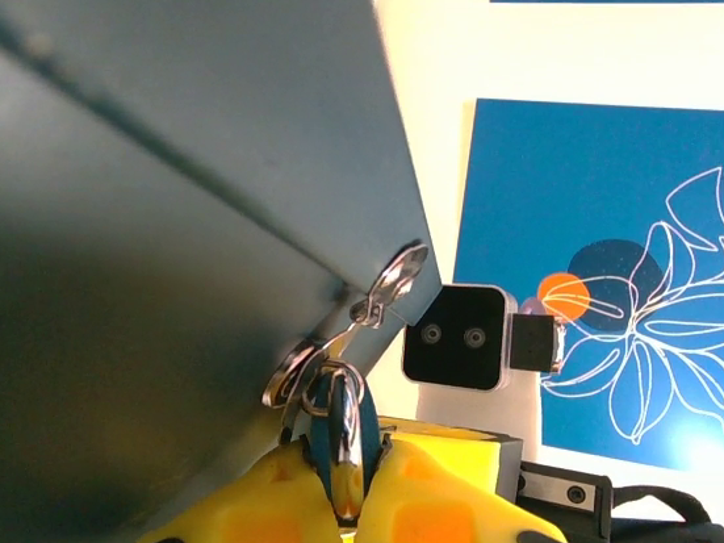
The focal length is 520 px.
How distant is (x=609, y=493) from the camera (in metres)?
0.18

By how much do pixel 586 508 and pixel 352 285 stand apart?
0.14 meters

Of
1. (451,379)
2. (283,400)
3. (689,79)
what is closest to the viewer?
(283,400)

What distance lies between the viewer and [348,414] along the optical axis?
7.9cm

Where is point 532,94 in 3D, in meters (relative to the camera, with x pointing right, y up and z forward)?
(0.205, 0.214, 0.634)

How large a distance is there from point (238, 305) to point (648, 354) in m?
0.67

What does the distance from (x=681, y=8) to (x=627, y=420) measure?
0.47m

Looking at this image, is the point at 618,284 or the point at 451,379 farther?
the point at 618,284

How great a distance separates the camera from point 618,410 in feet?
2.07

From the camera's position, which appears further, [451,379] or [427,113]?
[427,113]

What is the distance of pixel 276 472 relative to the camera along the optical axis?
0.260 ft

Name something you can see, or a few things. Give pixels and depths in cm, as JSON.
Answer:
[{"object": "padlock", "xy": [344, 424], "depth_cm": 7.8}]

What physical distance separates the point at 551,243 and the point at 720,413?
273mm

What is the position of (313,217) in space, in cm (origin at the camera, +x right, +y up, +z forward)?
(-0.6, 0.7, 6.6)

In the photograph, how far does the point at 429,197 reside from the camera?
2.194 feet

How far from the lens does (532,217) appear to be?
64.2 centimetres

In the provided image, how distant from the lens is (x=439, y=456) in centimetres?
13.0

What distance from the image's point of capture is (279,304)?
7.2cm
